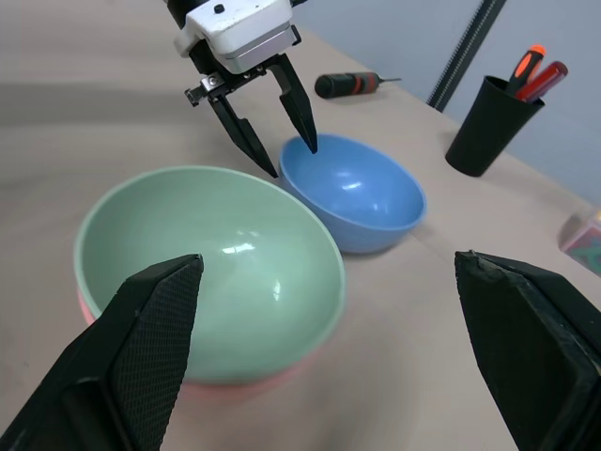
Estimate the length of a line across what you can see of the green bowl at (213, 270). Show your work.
True size ≈ 13.8 cm
Endpoints: (104, 197), (321, 343)
Size in the image = √((321 - 104)² + (343 - 197)²) = 262 px
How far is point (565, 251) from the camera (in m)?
0.444
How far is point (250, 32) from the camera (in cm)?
20.4
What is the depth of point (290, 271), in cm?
25.7
